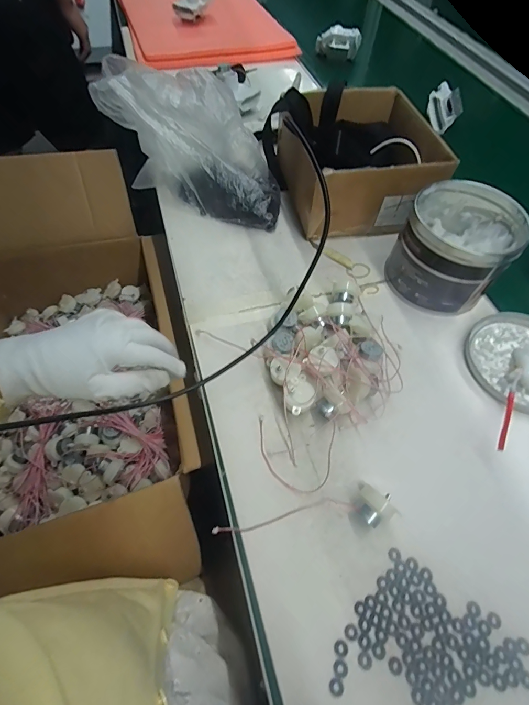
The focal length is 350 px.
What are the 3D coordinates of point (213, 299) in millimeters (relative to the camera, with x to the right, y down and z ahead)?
(-64, -66, 444)

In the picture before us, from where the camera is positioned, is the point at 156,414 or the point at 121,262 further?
the point at 121,262

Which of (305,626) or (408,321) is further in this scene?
(408,321)

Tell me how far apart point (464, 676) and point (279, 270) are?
433 millimetres

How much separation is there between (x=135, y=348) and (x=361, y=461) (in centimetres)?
24.7

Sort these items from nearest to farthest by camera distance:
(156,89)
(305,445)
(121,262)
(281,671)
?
(281,671) < (305,445) < (156,89) < (121,262)

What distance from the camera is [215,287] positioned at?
17.94 inches

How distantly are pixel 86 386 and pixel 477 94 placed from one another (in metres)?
1.296

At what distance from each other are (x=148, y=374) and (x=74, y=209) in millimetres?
407

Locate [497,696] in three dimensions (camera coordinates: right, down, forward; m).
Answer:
(0.171, 0.252, 0.258)

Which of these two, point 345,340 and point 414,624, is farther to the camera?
point 345,340

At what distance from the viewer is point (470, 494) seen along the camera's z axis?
33.3cm

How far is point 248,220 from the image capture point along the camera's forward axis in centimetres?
50.9

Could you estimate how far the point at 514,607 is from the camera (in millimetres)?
288

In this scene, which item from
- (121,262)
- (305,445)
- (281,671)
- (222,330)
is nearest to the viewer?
(281,671)

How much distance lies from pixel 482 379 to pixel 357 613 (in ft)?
0.883

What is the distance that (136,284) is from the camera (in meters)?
0.675

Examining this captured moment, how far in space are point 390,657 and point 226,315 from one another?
13.91 inches

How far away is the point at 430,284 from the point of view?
1.377ft

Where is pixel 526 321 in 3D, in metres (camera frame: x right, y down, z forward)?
(0.326, -0.038, 0.438)

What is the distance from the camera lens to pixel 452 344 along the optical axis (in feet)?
1.382

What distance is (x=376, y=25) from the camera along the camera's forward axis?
1199 millimetres

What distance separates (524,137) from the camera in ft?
3.034
